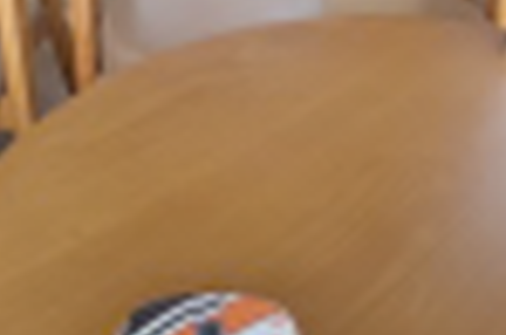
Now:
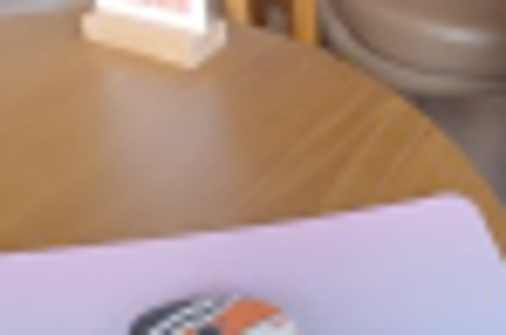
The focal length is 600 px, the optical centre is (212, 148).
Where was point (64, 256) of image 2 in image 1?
out of view
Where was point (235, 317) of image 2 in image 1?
moved
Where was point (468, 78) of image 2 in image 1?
out of view
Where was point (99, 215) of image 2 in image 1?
out of view
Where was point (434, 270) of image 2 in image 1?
out of view
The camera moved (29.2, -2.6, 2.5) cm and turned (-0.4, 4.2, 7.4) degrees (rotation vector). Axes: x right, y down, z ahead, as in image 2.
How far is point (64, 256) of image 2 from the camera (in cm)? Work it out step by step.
Match in image 1: out of view, so can't triangulate
Estimated depth ≈ 26.4 cm
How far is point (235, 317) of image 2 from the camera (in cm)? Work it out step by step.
Match in image 1: it moved, so can't triangulate
Estimated depth ≈ 19.6 cm
